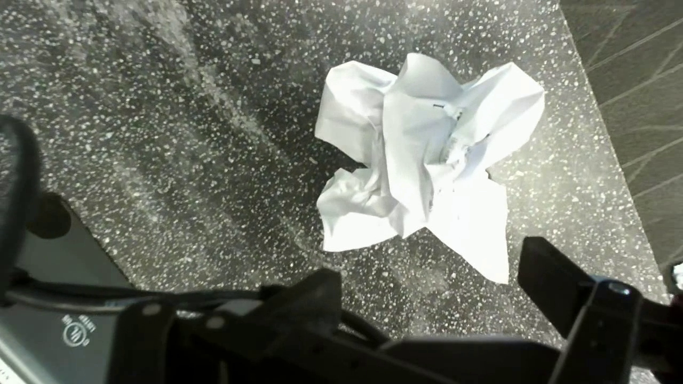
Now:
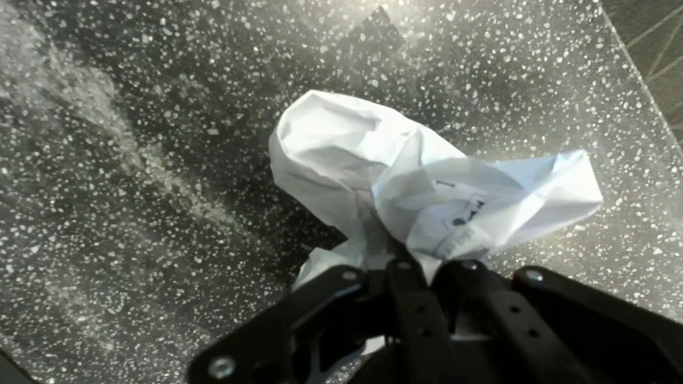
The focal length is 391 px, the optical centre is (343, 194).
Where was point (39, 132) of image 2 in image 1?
[125, 44]
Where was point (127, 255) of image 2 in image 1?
[178, 149]
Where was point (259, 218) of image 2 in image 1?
[281, 133]
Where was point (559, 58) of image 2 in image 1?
[522, 40]
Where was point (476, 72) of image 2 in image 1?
[459, 41]
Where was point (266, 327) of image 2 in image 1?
on the gripper
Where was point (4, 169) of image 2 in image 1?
[95, 69]
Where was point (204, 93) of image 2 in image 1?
[253, 30]
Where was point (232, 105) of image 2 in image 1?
[273, 43]
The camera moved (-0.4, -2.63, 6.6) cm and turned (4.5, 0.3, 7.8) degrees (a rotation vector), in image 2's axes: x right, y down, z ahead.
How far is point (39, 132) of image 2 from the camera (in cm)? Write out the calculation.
Match in image 1: (125, 44)
Lens distortion: small
With the camera's turn undone = (125, 44) rotated by (-4.5, -0.3, -7.8) degrees = (112, 108)
Disparity in x = 112 - 39 = 73 px
Pixels from centre = 112 - 343 = -231 px
Depth = (focal length · move right - pixels from centre · move ahead) / disparity = (391 · (-0.4) - (-231) · 6.6) / 73 = (-156.4 - (-1524.6)) / 73 = 1368.2 / 73 = 18.7 cm
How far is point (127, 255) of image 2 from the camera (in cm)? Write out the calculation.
Match in image 1: (178, 149)
Lens distortion: small
With the camera's turn undone = (178, 149) rotated by (-4.5, -0.3, -7.8) degrees = (174, 203)
Disparity in y = 203 - 255 = -52 px
Pixels from centre = 203 - 194 = 9 px
Depth = (focal length · move down - pixels from centre · move ahead) / disparity = (391 · (-2.63) - 9 · 6.6) / (-52) = (-1028.33 - 59.4) / (-52) = -1087.73 / (-52) = 20.9 cm
